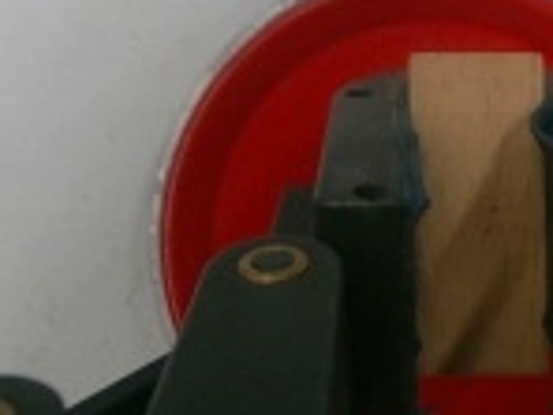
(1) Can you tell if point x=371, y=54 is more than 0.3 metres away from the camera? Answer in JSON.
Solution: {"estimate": false}
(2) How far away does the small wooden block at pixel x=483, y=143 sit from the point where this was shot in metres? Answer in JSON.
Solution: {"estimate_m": 0.094}
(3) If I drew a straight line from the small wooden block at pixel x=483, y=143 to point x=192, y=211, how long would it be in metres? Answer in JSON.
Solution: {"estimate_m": 0.045}
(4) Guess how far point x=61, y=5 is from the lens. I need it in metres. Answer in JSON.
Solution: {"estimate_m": 0.142}
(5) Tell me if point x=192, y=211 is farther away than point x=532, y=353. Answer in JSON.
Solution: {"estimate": true}
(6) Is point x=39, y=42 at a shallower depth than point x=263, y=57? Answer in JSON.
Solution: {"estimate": false}
